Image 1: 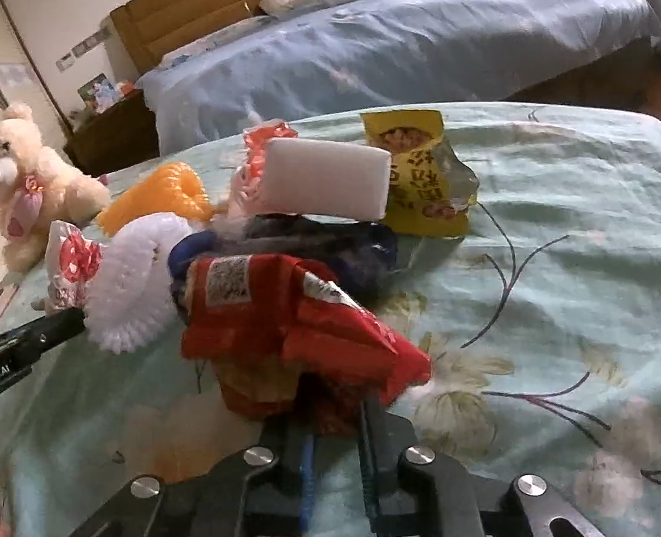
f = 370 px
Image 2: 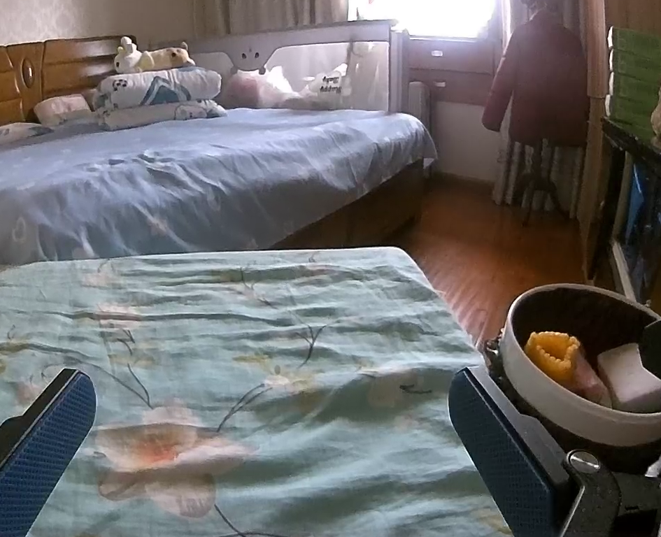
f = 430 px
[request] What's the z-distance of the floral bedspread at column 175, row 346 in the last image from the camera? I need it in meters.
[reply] The range from the camera to the floral bedspread at column 175, row 346 in the last image is 0.362 metres.
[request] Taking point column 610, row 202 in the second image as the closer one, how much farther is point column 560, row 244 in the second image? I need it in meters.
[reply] Relative to the camera, point column 560, row 244 in the second image is deeper than point column 610, row 202 in the second image by 0.787 metres.
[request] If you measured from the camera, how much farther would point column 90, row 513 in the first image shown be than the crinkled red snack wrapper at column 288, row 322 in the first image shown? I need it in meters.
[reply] Along the optical axis, point column 90, row 513 in the first image shown is offset behind the crinkled red snack wrapper at column 288, row 322 in the first image shown by 0.021 metres.
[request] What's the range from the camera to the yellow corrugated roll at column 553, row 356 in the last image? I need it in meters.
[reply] The yellow corrugated roll at column 553, row 356 in the last image has a depth from the camera of 0.318 metres.
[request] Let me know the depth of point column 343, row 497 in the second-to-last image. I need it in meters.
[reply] The estimated depth of point column 343, row 497 in the second-to-last image from the camera is 0.109 metres.
